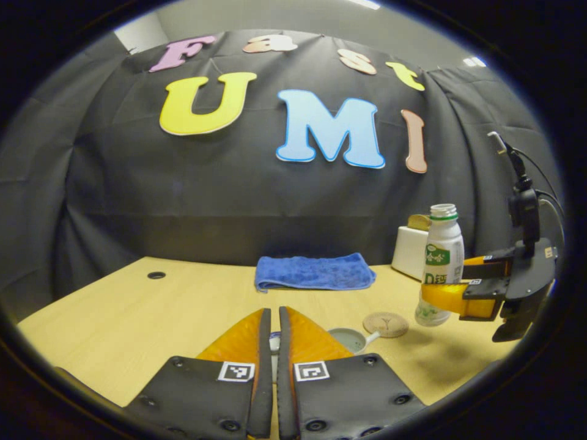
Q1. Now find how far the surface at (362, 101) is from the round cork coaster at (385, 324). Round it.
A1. 85 centimeters

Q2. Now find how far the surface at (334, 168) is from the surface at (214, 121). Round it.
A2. 45 centimeters

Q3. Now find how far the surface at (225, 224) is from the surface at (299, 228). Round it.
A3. 24 centimeters

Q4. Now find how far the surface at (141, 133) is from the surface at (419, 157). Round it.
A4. 110 centimeters

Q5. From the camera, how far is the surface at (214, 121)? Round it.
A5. 54 centimeters

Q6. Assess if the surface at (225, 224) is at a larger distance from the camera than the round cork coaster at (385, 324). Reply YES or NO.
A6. YES

